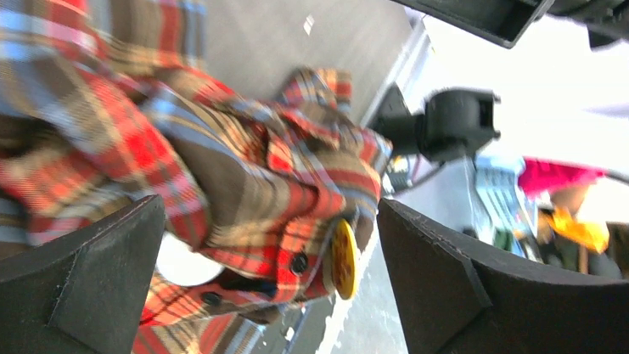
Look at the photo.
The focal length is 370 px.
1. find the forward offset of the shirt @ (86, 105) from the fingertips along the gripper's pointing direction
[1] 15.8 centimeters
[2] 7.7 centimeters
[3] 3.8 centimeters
3
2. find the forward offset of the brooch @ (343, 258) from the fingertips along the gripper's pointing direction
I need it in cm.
1.4 centimeters
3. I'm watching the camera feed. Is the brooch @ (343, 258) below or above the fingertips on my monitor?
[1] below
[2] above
1
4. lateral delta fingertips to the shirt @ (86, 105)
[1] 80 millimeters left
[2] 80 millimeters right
1
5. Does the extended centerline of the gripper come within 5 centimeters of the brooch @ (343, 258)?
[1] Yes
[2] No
2
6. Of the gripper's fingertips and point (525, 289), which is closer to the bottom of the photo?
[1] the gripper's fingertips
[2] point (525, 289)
2
